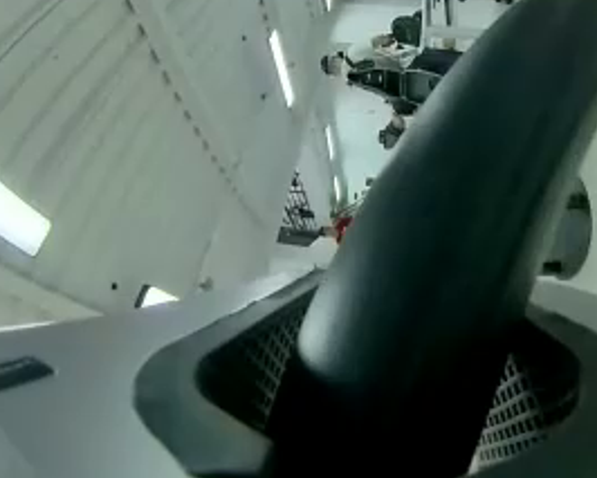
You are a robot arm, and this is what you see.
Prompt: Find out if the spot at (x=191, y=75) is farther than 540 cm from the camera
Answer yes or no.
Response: No.

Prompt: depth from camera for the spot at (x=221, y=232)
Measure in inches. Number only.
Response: 170.4

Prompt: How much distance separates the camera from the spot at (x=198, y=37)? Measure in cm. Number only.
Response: 300.3

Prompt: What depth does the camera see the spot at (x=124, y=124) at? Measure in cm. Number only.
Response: 253.1

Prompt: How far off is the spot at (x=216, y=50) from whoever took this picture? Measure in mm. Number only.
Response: 3348

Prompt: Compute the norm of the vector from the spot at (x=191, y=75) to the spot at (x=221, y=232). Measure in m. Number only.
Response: 2.004

